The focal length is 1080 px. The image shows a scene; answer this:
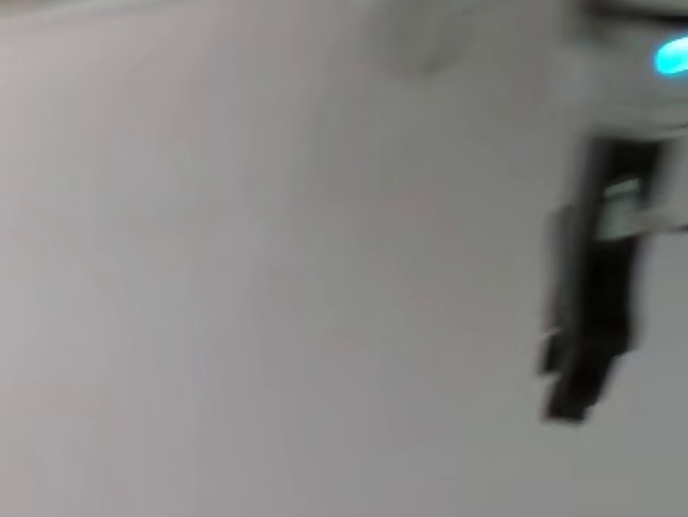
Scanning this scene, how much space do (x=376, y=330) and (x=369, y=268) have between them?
5.9cm

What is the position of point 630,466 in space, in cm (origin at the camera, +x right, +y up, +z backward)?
(15.1, -11.0, -57.7)

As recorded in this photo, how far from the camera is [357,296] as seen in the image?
70.8 centimetres

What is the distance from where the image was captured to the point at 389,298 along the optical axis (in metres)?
0.700

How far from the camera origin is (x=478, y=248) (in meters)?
0.715

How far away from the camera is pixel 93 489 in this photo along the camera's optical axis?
0.634m

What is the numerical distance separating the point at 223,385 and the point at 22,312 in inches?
7.24

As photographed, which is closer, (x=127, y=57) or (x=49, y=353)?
(x=49, y=353)

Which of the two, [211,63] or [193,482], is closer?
[193,482]

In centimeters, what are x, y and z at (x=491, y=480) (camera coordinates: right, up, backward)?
(7.9, -12.0, -58.5)

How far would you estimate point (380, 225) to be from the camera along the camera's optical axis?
75.6 cm

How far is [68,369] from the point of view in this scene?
71.4 cm

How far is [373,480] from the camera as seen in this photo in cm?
60.0

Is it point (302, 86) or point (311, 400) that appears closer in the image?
point (311, 400)

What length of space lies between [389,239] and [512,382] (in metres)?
0.157

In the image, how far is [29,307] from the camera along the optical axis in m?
0.770

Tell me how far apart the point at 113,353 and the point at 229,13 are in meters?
0.431

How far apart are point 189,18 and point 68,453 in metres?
0.515

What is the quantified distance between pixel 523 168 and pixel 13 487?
0.397 meters

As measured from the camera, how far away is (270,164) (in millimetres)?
836

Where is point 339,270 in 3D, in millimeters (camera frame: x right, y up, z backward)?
(-3, -8, -731)
